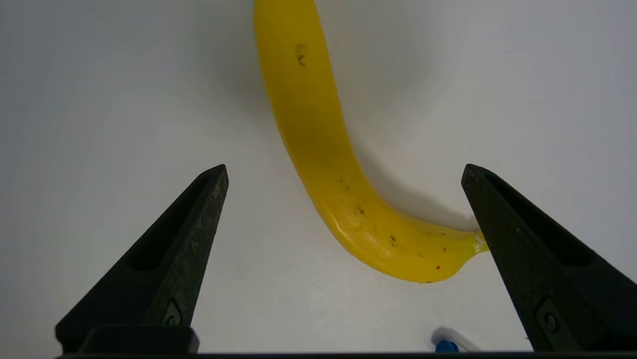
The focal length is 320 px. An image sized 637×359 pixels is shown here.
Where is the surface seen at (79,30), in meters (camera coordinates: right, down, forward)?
(-0.130, -0.083, 0.174)

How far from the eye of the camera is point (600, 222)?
0.658 feet

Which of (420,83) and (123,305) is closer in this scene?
(123,305)

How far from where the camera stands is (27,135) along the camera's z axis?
0.184 meters

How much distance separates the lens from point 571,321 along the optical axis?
6.9cm

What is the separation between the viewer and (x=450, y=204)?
0.196m

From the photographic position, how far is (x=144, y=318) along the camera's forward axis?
62 millimetres

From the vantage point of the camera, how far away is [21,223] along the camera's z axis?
0.637 ft

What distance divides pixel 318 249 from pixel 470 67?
5.47 inches

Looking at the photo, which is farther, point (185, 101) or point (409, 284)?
point (409, 284)

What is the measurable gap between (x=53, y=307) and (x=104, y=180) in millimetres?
94

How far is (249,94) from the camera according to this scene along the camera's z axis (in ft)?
0.598

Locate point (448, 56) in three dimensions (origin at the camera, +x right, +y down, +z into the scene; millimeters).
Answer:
(73, -70, 180)

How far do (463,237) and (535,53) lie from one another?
4.41 inches

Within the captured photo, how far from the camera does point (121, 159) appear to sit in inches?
7.40

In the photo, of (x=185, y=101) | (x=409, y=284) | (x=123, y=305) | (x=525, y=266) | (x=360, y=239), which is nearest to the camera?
(x=123, y=305)

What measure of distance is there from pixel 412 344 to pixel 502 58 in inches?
7.37

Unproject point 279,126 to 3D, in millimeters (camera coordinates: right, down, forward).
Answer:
(-18, -27, 156)

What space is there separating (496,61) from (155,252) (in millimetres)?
194

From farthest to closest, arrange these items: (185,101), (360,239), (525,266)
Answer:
(185,101)
(360,239)
(525,266)

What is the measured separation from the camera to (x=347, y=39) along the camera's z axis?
17.7cm

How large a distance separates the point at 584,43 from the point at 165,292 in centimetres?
23.8

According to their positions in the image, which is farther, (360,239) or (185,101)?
(185,101)
